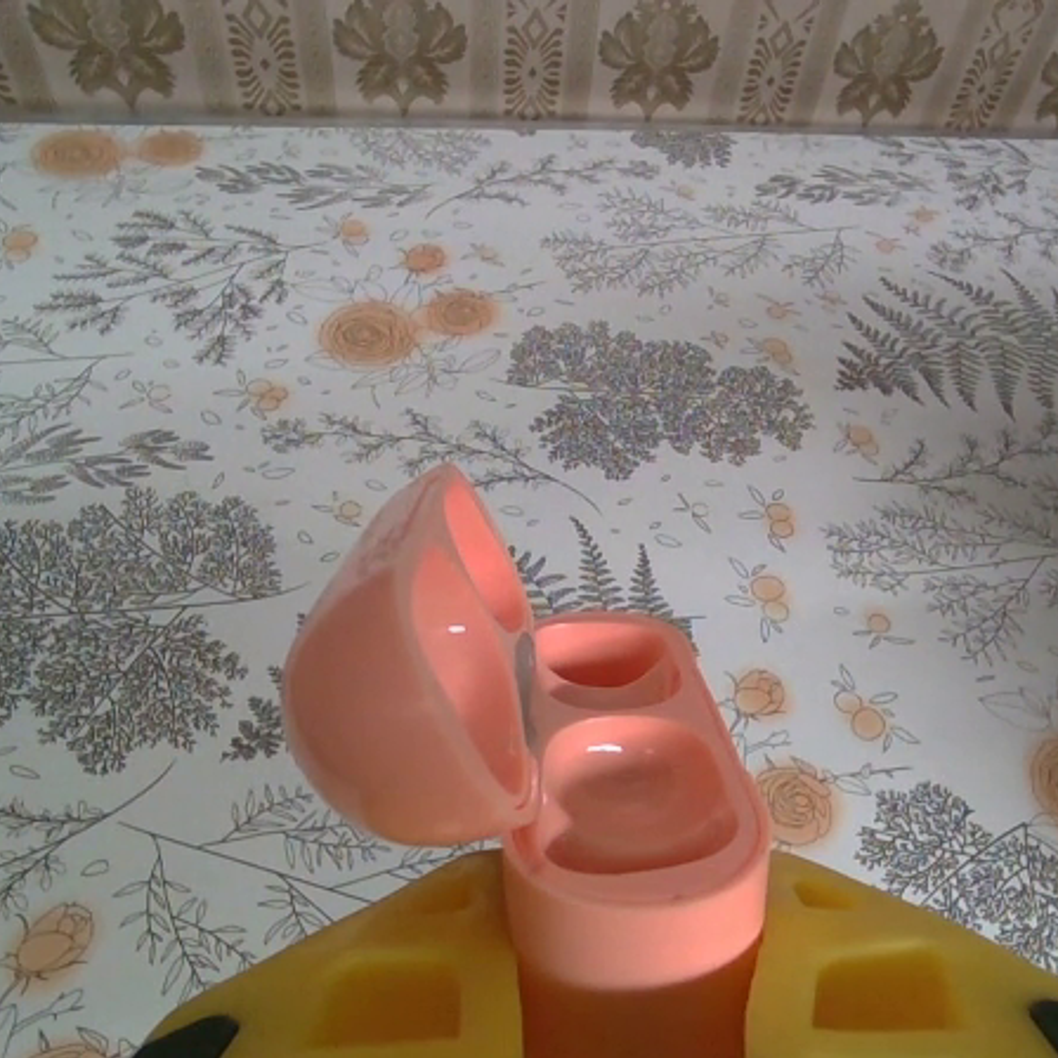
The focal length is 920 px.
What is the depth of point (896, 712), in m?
0.322
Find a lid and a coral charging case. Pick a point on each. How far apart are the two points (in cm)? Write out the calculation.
Lid: pixel (409, 662), depth ~ 6.9 cm
Coral charging case: pixel (452, 721), depth ~ 7.0 cm
Gap in the image plane ~ 0.5 cm
Depth gap = 7.0 - 6.9 = 0.1 cm
Straight-line distance = sqrt(gap in the image plane**2 + depth gap**2) = sqrt(0.5**2 + 0.1**2) = 0.5 cm
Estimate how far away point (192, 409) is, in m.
0.355
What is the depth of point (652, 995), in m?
0.071
